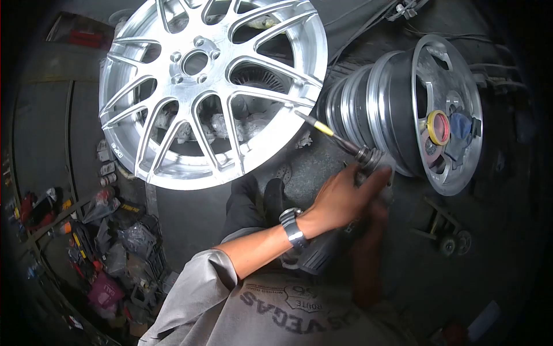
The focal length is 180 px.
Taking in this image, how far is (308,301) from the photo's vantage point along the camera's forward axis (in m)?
0.231

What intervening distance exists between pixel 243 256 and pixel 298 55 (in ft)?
1.462

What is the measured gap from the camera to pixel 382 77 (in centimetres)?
41.0

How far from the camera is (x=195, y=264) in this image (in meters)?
0.250

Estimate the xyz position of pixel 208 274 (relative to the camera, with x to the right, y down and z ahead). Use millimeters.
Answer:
(-92, 140, 214)

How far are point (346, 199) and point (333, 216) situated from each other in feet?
0.104

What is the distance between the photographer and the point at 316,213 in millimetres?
251

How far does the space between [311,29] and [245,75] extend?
1.830 feet

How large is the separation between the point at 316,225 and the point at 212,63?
38.5 cm

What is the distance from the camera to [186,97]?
31.9cm

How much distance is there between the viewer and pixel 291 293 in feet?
0.802

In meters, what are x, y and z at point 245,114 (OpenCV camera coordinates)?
(-0.136, -0.316, 0.860)

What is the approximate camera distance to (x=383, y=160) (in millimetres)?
236

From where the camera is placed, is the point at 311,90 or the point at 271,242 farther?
the point at 311,90

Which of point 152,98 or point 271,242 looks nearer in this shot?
point 271,242

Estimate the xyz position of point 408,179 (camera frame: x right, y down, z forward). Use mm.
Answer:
(1114, 26, 1135)

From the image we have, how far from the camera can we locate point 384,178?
22.1 cm

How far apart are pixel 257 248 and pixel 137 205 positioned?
151.1 centimetres

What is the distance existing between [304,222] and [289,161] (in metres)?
0.911

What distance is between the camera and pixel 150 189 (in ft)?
3.961
